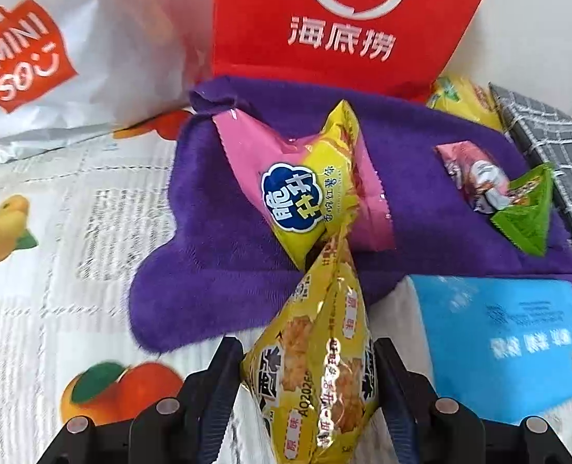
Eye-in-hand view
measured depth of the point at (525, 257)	23.1 cm
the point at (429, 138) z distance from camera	30.6 cm
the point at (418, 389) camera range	7.4 cm
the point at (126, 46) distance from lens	19.7 cm
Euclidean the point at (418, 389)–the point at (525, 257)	24.1 cm
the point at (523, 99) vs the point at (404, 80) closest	the point at (404, 80)
